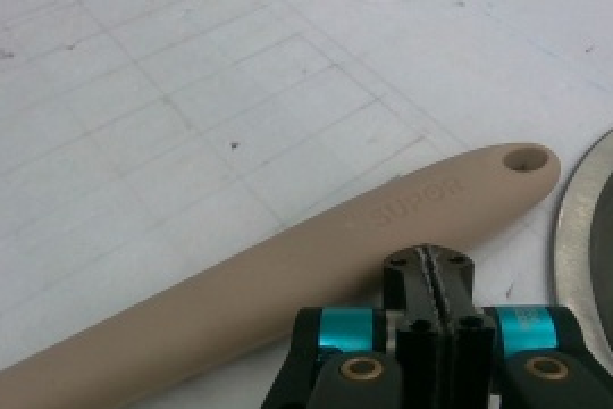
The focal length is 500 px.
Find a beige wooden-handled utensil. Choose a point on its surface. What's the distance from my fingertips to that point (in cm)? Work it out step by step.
Where the fingertips would meet: at (410, 300), depth ≈ 11.2 cm
Beige wooden-handled utensil: at (225, 312), depth ≈ 8.4 cm
Ahead = object depth − fingertip depth = 8.4 − 11.2 = -2.8 cm
Right of the fingertips ≈ -3.4 cm
Down from the fingertips ≈ 0.0 cm
Straight-line distance = √(ahead² + right² + down²) = √((-2.8)² + (-3.4)² + 0.0²) = 4.4 cm
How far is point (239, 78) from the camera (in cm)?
14.8
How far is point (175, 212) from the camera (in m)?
0.122
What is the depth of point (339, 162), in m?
0.132
